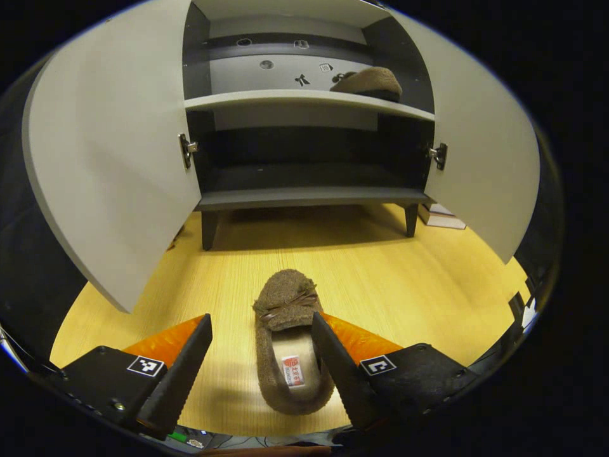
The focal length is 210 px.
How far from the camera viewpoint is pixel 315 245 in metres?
0.426

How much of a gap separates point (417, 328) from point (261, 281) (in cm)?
28.8

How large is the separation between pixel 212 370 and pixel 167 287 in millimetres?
195

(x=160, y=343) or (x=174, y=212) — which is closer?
(x=160, y=343)

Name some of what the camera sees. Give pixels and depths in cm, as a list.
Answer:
- wooden floor (401, 286): 33.3 cm

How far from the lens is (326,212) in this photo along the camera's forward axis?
0.544 m

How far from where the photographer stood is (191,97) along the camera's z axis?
0.827 ft

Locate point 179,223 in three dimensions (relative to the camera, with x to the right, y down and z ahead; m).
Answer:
(-0.163, -0.008, 0.231)

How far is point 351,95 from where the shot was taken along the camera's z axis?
9.81 inches

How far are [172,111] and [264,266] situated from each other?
0.331 metres

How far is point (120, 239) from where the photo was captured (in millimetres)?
113

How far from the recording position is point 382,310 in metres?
0.291

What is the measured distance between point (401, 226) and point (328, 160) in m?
0.294

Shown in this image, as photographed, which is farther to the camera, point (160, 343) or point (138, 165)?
point (138, 165)

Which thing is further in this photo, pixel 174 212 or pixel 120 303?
pixel 174 212

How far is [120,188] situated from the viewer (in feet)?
0.367

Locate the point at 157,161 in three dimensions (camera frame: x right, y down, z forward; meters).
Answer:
(-0.159, -0.087, 0.169)

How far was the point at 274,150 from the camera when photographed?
1.708 ft
